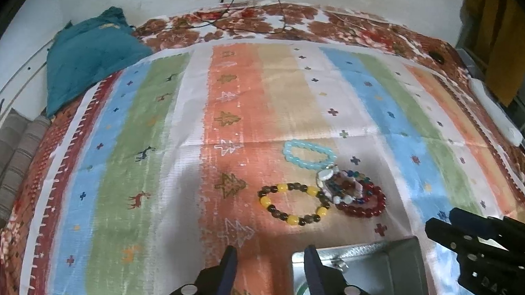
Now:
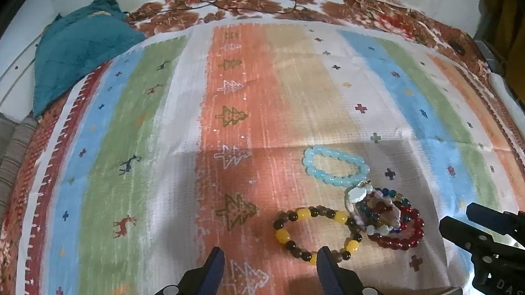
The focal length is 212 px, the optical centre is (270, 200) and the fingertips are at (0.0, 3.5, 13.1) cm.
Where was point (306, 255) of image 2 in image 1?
[283, 215]
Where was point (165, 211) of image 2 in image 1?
[174, 187]
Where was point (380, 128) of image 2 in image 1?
[348, 126]
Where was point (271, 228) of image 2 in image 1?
[257, 197]
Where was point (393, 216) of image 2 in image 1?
[355, 189]
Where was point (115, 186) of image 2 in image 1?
[131, 171]
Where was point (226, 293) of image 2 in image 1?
[221, 243]
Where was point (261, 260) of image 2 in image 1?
[248, 219]
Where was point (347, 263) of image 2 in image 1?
[318, 225]
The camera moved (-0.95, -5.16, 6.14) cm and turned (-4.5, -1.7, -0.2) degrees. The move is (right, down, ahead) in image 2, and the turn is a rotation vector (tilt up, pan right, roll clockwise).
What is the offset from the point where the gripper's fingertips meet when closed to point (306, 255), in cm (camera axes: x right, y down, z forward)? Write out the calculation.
Same point in image 1: (283, 215)
Lens distortion: small
Without the rotation = (283, 215) rotated by (4.5, 1.7, 0.2) degrees = (289, 198)
Disparity in y = 198 - 255 = -57 px
Pixels from centre = 198 - 200 = -2 px
Depth = (focal length × move down - pixels from centre × move ahead) / disparity = (212 × (-5.16) - (-2) × 6.14) / (-57) = (-1093.92 - (-12.28)) / (-57) = -1081.64 / (-57) = 19.0 cm
Right of the camera = (x - centre x) × depth / focal length = (306 - 270) × 19.0 / 212 = 3.2 cm
Down from the camera = (y - centre y) × depth / focal length = (255 - 200) × 19.0 / 212 = 4.9 cm
Offset = (right, down, depth) - fingertips = (3.2, 4.9, 19.0) - (0.0, 3.5, 13.1) = (3.2, 1.4, 5.9) cm
Would closing now pinch that exact spot? no
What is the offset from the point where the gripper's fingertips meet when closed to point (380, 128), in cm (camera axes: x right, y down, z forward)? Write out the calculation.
Same point in image 1: (348, 126)
Lens distortion: too large to triangulate
Estimated depth ≈ 26.0 cm
Right of the camera ≈ 15.8 cm
Down from the camera ≈ -10.3 cm
Offset = (right, down, depth) - fingertips = (15.8, -10.3, 26.0) - (0.0, 3.5, 13.1) = (15.8, -13.8, 12.9) cm
Would closing now pinch that exact spot? no
